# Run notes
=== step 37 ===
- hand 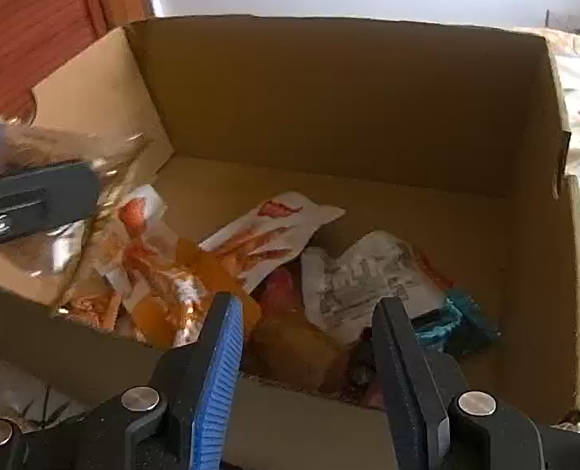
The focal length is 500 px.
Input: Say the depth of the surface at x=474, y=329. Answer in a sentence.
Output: The surface at x=474, y=329 is at a depth of 24.1 cm.
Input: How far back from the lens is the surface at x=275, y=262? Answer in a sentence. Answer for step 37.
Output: The surface at x=275, y=262 lies at roughly 28.2 cm from the camera.
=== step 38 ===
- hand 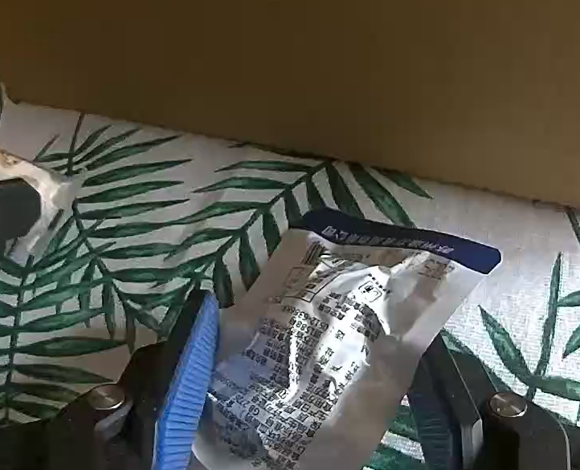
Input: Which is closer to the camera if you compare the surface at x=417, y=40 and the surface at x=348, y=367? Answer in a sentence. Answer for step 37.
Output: Comparing the surface at x=417, y=40 and the surface at x=348, y=367, the smaller distance from the camera belongs to the surface at x=348, y=367.
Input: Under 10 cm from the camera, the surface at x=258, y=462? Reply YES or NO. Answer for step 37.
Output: NO
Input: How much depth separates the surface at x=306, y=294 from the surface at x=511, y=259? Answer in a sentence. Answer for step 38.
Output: The camera's distance to the surface at x=511, y=259 is greater than its distance to the surface at x=306, y=294 by 2.2 cm.
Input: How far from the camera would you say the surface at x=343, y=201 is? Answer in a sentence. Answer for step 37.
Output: The camera is separated from the surface at x=343, y=201 by 34.4 cm.
